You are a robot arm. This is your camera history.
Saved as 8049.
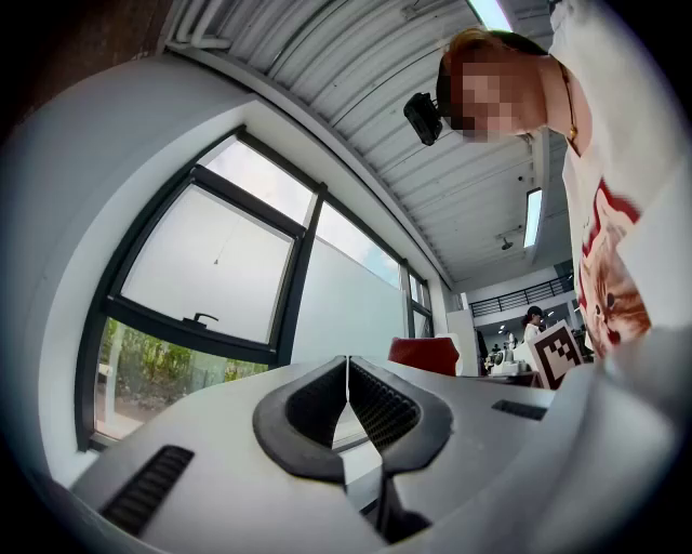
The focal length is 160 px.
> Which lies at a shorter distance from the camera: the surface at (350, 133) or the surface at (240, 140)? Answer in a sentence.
The nearer one is the surface at (240, 140).
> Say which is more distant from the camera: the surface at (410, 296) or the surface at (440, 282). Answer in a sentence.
I think the surface at (440, 282).
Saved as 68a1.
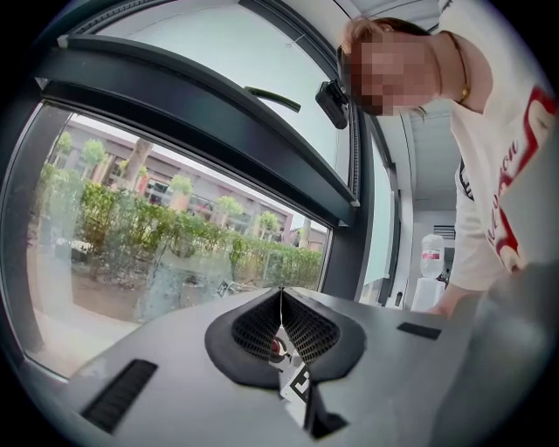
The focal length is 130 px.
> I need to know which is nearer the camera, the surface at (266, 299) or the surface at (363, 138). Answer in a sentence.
The nearer one is the surface at (266, 299).
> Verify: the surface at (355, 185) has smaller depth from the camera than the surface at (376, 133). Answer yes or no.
yes
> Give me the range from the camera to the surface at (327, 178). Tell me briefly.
Approximately 29 cm.
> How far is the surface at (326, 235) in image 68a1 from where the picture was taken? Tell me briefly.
45 cm or so.
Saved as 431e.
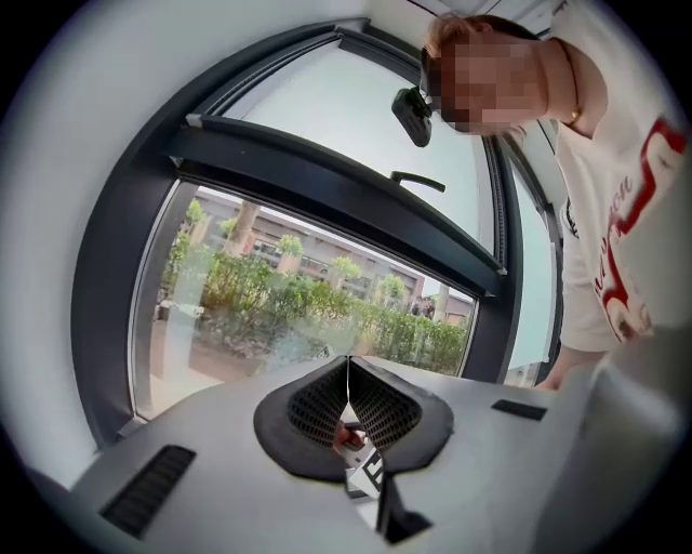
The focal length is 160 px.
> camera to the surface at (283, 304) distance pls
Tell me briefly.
Depth: 32 cm.
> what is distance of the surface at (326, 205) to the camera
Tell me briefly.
Roughly 24 cm from the viewpoint.
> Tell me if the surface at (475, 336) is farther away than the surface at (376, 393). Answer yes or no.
yes
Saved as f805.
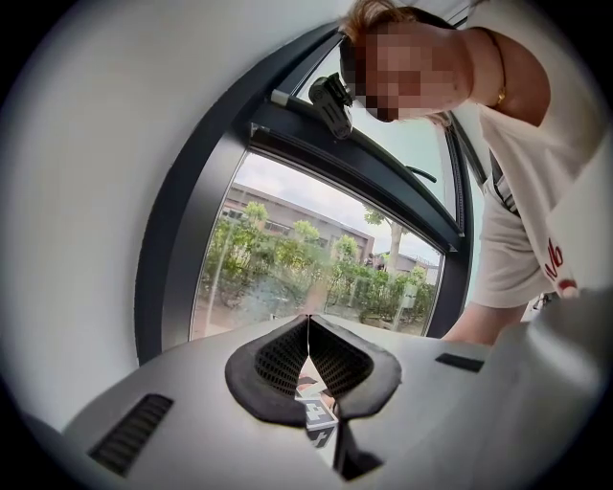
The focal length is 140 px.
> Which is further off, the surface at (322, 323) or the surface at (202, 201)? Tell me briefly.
the surface at (202, 201)
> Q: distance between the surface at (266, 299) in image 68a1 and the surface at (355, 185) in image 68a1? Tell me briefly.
Around 44 cm, point to point.
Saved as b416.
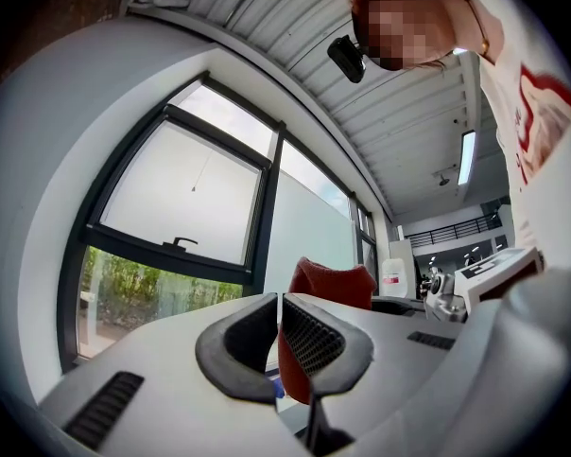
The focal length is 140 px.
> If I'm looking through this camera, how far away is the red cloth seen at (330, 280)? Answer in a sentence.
The depth is 13 cm.
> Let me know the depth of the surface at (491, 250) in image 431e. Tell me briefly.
41 cm.
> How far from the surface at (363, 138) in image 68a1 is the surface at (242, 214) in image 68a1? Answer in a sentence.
It comes to 56 cm.
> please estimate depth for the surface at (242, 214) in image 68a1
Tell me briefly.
Maybe 27 cm.
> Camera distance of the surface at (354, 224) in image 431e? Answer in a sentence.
That's 29 cm.
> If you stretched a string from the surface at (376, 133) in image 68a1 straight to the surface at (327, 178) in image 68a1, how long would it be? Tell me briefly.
Around 186 cm.
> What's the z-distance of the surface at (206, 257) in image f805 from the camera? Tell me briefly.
Around 26 cm.
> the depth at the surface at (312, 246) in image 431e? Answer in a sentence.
I'd estimate 33 cm.
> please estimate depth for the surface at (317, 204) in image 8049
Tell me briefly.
138 cm or so.
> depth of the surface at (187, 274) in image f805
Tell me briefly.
Around 18 cm.
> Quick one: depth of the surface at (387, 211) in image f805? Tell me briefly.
Roughly 39 cm from the viewpoint.
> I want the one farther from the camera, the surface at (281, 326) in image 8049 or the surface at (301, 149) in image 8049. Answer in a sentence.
That's the surface at (301, 149) in image 8049.
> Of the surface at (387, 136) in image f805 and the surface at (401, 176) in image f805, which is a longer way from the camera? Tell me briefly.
The surface at (387, 136) in image f805, I'd say.
